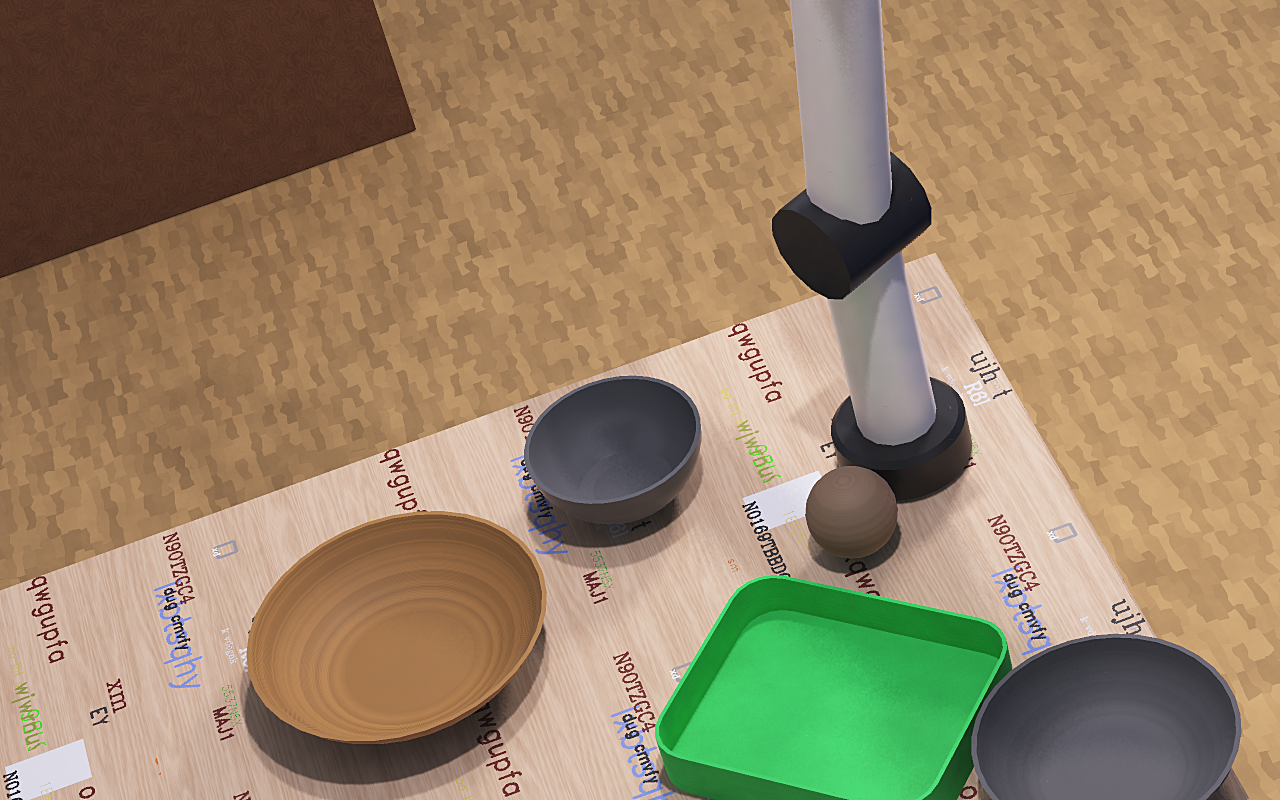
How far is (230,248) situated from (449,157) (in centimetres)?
26.0

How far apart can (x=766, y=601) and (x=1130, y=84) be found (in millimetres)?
1703

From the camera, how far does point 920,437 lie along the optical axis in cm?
221.7

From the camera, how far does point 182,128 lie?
3.872 metres

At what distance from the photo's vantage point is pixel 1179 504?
10.833 feet

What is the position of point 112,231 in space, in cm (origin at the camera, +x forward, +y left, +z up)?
(393.1, 58.2, 18.6)

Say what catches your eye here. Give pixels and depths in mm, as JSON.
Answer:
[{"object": "bowl", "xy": [397, 627], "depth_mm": 2239}]

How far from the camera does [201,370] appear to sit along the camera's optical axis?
374.4 centimetres

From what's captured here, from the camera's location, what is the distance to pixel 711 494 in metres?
2.271

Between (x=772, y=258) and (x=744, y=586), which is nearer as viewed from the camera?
(x=744, y=586)

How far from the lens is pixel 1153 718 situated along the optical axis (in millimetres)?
2052

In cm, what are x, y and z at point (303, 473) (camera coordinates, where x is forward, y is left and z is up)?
(359.3, 33.9, -7.4)

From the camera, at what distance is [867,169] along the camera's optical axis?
2.059m

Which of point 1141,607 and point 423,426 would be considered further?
point 423,426

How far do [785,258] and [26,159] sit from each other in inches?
73.58

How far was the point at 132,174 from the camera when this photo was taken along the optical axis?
3.892m

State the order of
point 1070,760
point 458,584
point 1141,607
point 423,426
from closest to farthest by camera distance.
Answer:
point 1070,760 → point 458,584 → point 1141,607 → point 423,426

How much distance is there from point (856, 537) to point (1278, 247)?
146.5 centimetres
